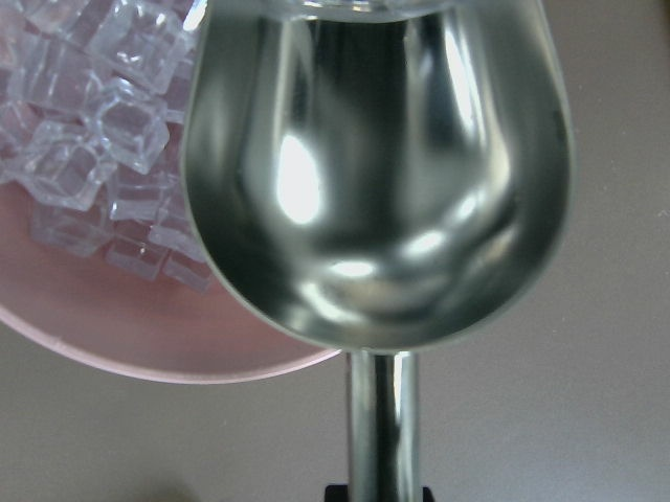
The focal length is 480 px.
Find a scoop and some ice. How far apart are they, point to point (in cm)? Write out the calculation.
Scoop: pixel (378, 149), depth ≈ 16.0 cm
Ice: pixel (127, 117), depth ≈ 19.5 cm
Offset across the image ≈ 10.0 cm
Depth offset = 19.5 - 16.0 = 3.5 cm
Total distance = √(offset across the image² + depth offset²) = √(10.0² + 3.5²) = 10.6 cm
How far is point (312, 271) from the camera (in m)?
0.152
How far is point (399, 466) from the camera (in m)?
0.103
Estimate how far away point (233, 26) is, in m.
0.152
